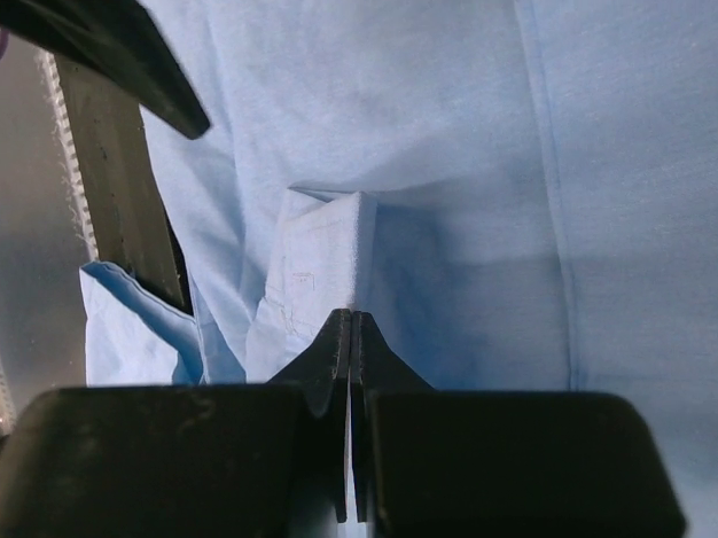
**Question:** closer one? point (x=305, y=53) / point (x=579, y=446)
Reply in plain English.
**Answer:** Point (x=579, y=446), it seems.

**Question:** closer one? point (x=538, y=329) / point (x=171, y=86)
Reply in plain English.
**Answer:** Point (x=171, y=86), it seems.

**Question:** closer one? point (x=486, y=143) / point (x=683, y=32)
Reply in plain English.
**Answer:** Point (x=683, y=32), it seems.

